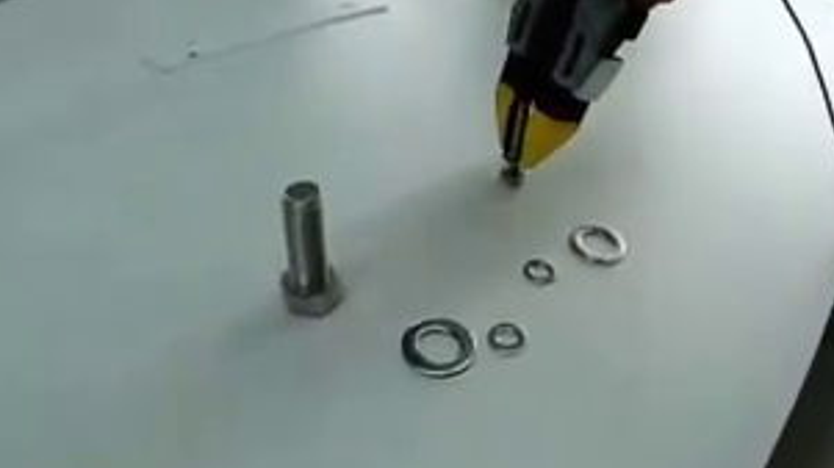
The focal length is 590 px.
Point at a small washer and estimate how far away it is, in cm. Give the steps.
Pixel: (436, 328)
Edges: (403, 348), (475, 348)
Size in the image = 475 - 403 = 72 px
Physical size ≈ 3.5 cm
Distance = focal length × physical size / size in the image = 590 × 3.5 / 72 = 28.7 cm
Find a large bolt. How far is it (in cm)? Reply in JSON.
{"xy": [314, 292], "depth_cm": 28.1}
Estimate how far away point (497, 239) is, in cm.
34.7
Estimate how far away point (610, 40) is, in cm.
30.2
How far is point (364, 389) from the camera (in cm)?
25.6
